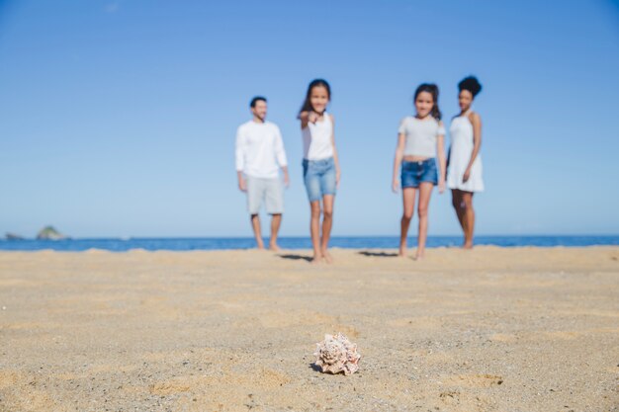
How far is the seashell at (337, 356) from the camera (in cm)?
167.7
